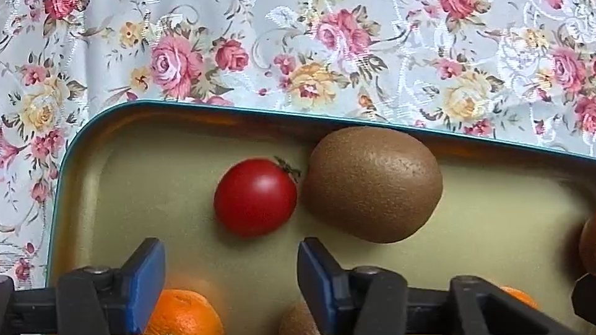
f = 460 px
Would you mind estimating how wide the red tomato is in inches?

1.5 inches.

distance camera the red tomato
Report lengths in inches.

7.6 inches.

